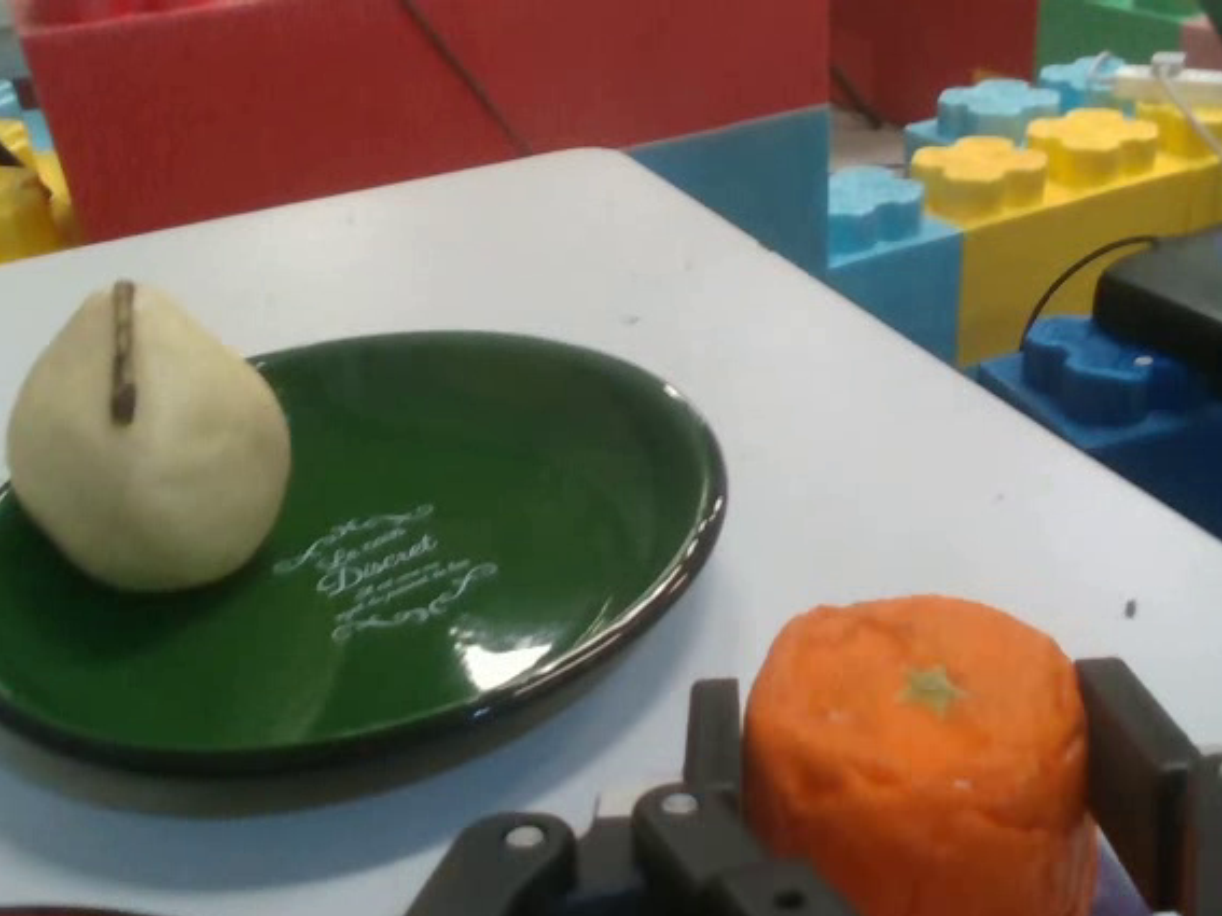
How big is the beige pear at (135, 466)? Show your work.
True span ≈ 7.6 cm
Endpoints: (64, 552), (233, 351)
Span in the image = √((233 − 64)² + (552 − 351)²) = 263 px
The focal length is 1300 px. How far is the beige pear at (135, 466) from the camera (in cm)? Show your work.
Depth = focal length × true span ÷ span in the image = 1300 × 7.6 ÷ 263 = 37.6 cm
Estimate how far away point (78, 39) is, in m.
0.83
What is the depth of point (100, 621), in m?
0.39
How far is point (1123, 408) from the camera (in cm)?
93.4
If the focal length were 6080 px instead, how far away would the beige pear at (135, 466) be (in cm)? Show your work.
Depth = focal length × true span ÷ span in the image = 6080 × 7.6 ÷ 263 = 175.7 cm
